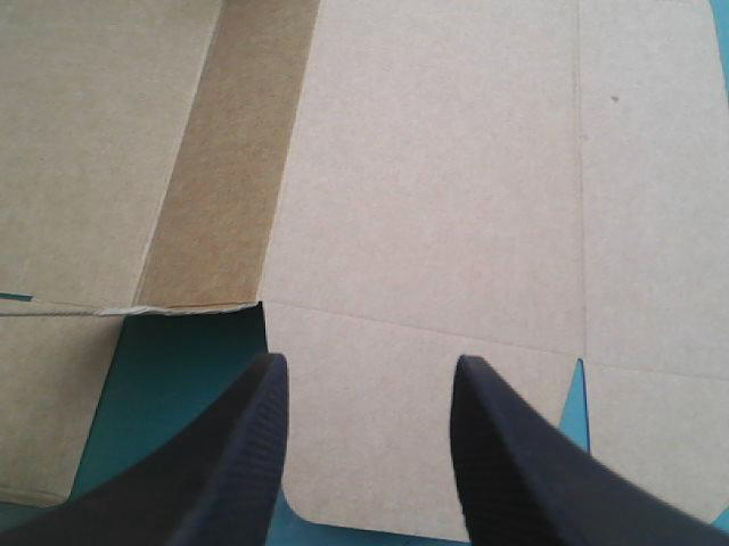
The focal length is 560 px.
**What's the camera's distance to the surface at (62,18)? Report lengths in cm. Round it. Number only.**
43

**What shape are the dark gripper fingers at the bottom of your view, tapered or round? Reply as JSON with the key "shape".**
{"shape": "tapered"}

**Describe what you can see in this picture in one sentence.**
An unfolded piece of brown cardboard with creases and flaps lies on a blue-green surface, with two dark gripper fingers reaching in from the bottom.

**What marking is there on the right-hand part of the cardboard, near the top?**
A small dark spot

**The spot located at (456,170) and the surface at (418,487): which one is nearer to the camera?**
surface at (418,487)

